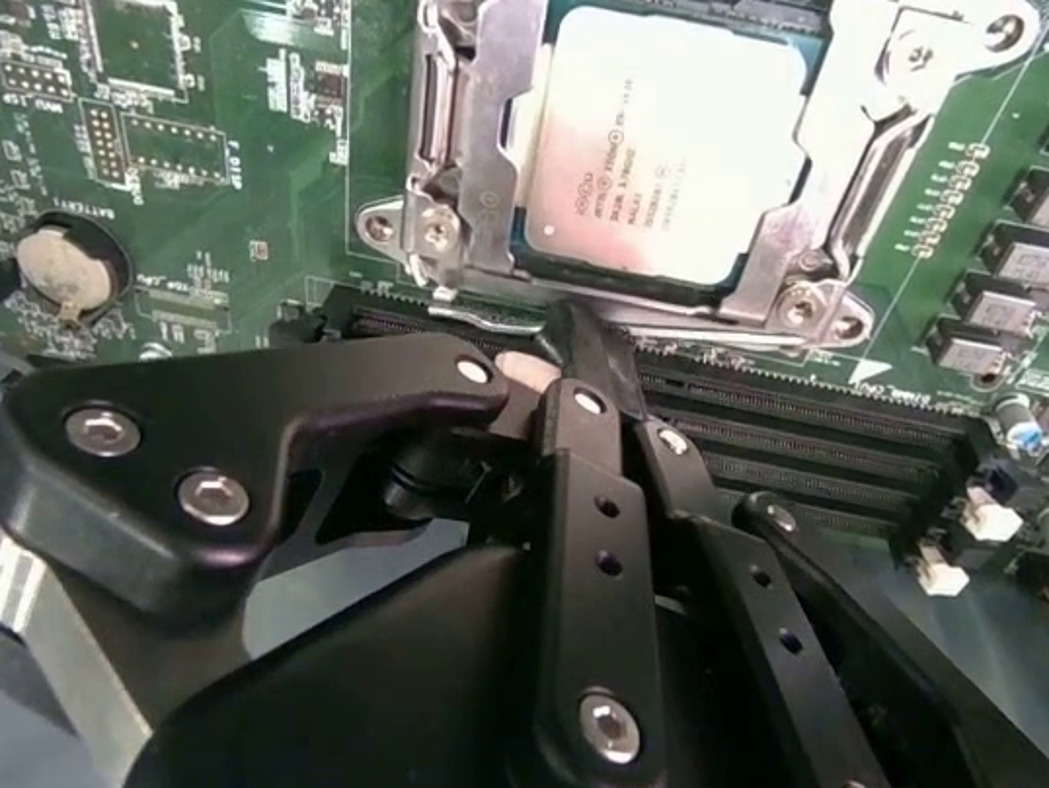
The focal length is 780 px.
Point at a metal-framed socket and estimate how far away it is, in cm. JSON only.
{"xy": [443, 143], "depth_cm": 13.5}
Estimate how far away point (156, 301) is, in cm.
17.3
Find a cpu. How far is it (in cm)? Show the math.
Position in the image: (667, 139)
Edge pixels: (539, 123), (797, 175)
Size in pixels = sqrt((797 - 539)^2 + (175 - 123)^2) = 263 px
Actual size: about 4.4 cm
Distance = focal length * actual size / size in pixels = 780 * 4.4 / 263 = 13.0 cm
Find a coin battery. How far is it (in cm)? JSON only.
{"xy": [65, 264], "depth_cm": 16.1}
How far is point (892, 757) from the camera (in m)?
0.096
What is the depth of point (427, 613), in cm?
7.8
